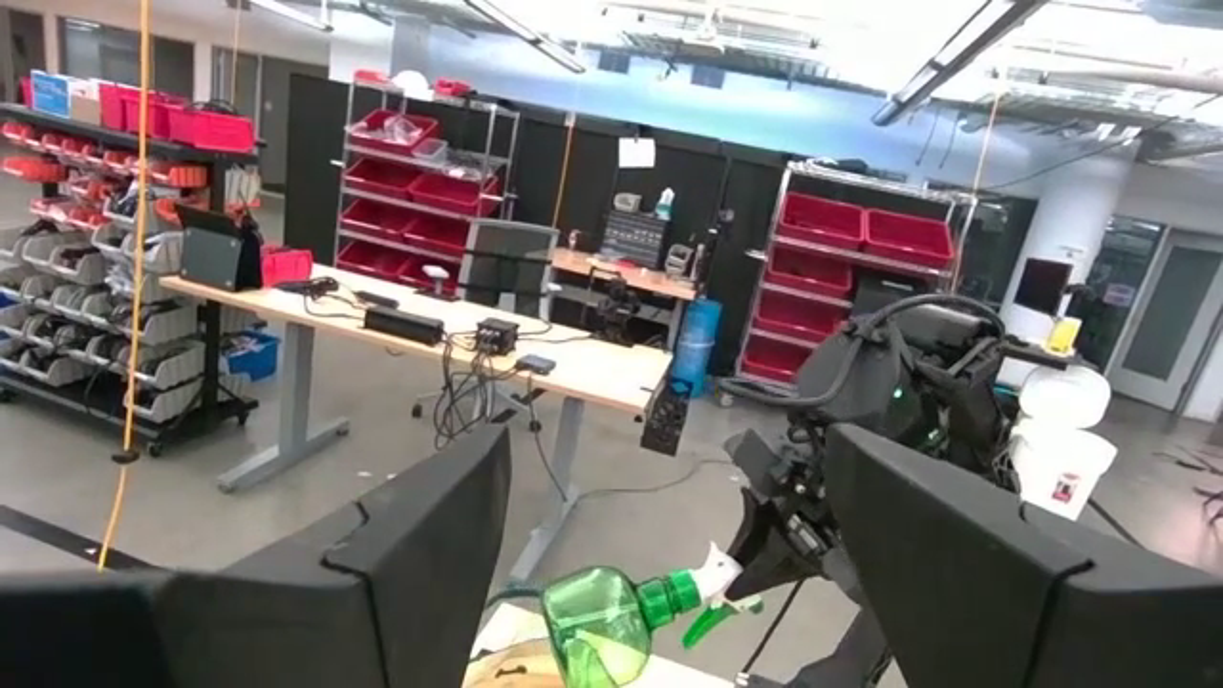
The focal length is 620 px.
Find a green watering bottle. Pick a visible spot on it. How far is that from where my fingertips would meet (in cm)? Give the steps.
Where the fingertips would meet: pixel (673, 457), depth ≈ 11.0 cm
Green watering bottle: pixel (604, 612), depth ≈ 45.2 cm
Ahead = object depth − fingertip depth = 45.2 − 11.0 = 34.2 cm
Right of the fingertips ≈ -1.9 cm
Down from the fingertips ≈ 17.4 cm
Distance = √(ahead² + right² + down²) = √(34.2² + (-1.9)² + 17.4²) = 38.4 cm
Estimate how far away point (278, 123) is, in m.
5.18
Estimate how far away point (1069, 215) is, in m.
4.84
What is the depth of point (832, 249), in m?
4.29
